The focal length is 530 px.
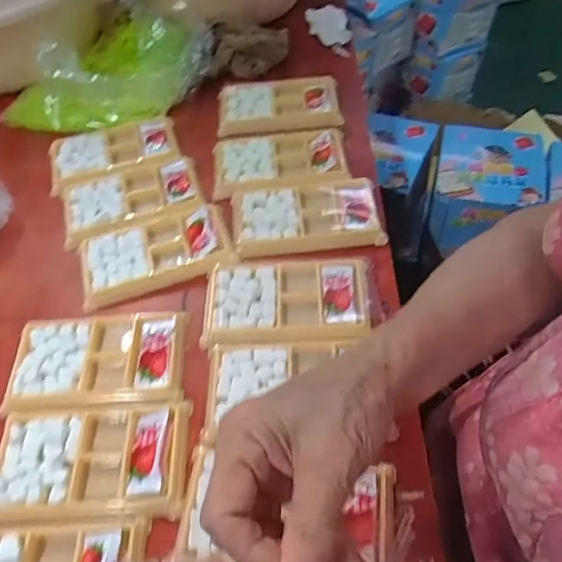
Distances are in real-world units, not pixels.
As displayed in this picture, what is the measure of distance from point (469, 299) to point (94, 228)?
350 millimetres

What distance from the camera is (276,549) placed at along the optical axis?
0.21 metres

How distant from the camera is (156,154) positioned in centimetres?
55.8

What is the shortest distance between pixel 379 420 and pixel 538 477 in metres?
0.16

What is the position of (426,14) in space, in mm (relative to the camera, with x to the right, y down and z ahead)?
(300, -548, 1088)

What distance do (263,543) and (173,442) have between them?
17.7 centimetres

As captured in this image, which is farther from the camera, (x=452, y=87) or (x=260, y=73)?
(x=452, y=87)

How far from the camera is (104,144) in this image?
55.5 centimetres

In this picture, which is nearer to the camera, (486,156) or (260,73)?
(260,73)

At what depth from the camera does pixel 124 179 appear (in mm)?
552

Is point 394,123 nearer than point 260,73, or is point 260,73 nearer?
point 260,73

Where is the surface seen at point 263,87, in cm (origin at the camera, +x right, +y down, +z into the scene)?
(-2.0, -22.2, 60.4)

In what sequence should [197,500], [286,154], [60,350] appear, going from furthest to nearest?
[286,154]
[60,350]
[197,500]

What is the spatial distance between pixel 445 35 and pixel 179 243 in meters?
0.86

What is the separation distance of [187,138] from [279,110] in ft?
0.37

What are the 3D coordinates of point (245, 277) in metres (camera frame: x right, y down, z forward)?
(-0.030, -0.003, 0.457)

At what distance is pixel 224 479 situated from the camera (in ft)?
0.72

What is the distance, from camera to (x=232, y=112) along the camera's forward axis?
0.59 meters

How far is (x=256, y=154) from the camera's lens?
53.8cm

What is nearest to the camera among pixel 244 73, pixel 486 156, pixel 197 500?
pixel 197 500

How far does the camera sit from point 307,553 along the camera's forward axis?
200mm

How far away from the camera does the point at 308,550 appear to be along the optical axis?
0.20 metres

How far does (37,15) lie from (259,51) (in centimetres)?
27.1
